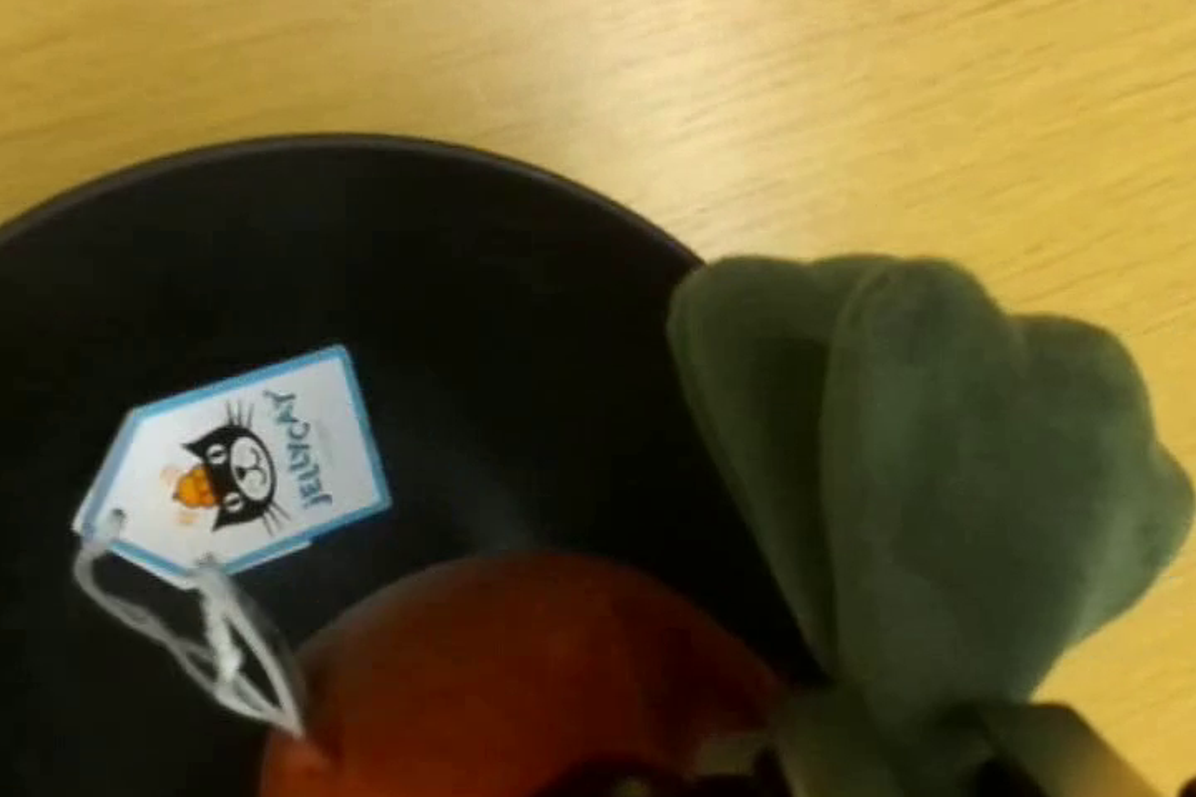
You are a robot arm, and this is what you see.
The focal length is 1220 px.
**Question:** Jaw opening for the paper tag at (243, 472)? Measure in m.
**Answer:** 0.034

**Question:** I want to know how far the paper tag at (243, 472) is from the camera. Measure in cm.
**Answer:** 22.0

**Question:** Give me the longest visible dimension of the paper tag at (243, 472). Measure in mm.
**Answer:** 53

